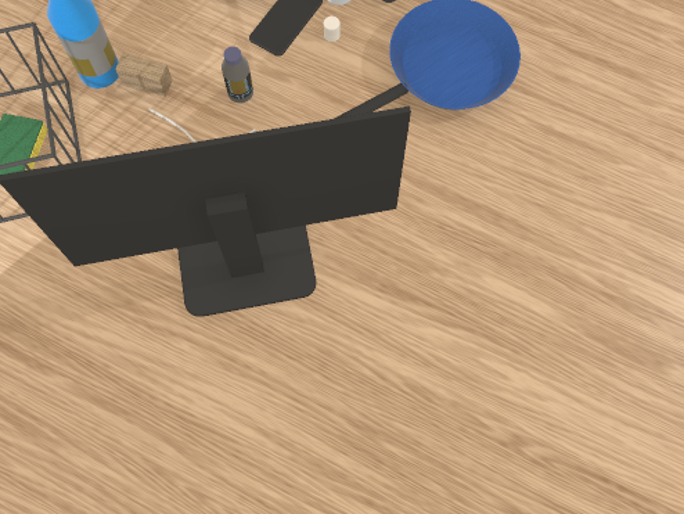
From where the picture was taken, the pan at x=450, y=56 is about 156cm away.
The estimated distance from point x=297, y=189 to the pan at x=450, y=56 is 54cm.
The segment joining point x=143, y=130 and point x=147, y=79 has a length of 9cm.
